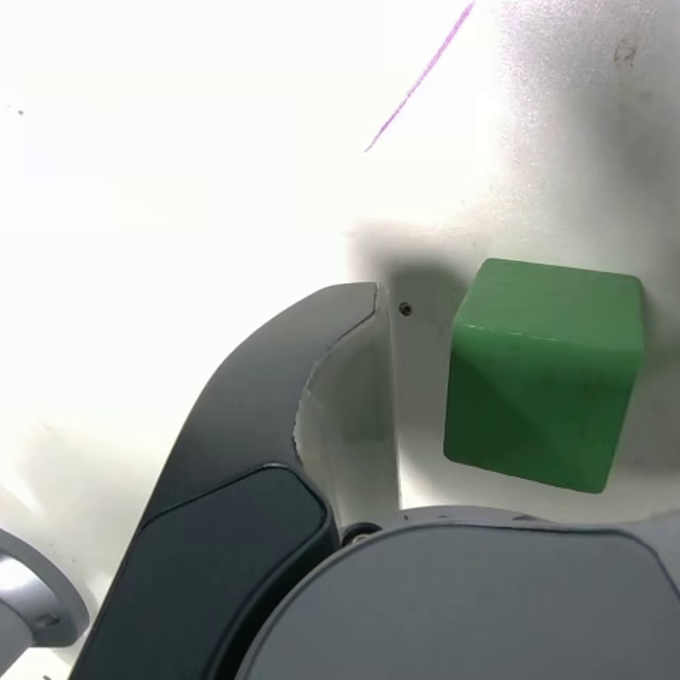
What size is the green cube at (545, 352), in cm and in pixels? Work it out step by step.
True size: about 5.5 cm
Endpoints: (529, 480), (557, 266)
Size in pixels = sqrt((557 - 529)^2 + (480 - 266)^2) = 216 px
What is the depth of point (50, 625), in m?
0.353
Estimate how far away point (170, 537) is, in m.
0.068
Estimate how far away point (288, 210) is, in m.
0.168
